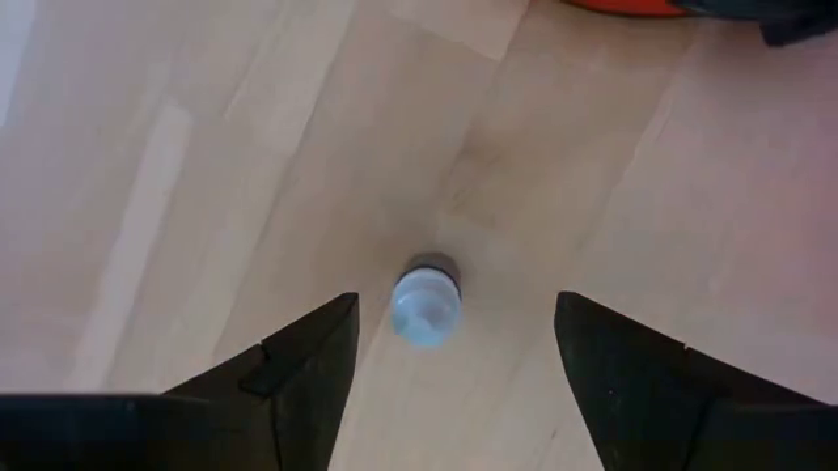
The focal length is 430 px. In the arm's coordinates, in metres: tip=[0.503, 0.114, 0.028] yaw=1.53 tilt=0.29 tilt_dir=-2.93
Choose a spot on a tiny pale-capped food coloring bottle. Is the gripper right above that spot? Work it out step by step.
Tiny pale-capped food coloring bottle: pixel (426, 305)
Going straight down, the gripper lands at: (461, 304)
Gap right in the image ≈ -0.010 m
Gap up in the image ≈ 0.001 m
Image right, in the arm's axes = (cos(yaw), sin(yaw)) = (cos(1.53), sin(1.53)) = (0.041, 0.999)
Image up, in the arm's axes = (-sin(yaw), cos(yaw)) = (-0.999, 0.041)
Move = gap right × image right + gap up × image up = -0.010 × (0.041, 0.999) + 0.001 × (-0.999, 0.041) = (-0.001, -0.010) m
Goal = tip + move = (0.503, 0.114) + (-0.001, -0.010) = (0.502, 0.104) m
Length of the move = √((-0.001)² + (-0.010)²) = 0.010 m
Lined up (within 0.02 m)? 0.010 < 0.02, so yes
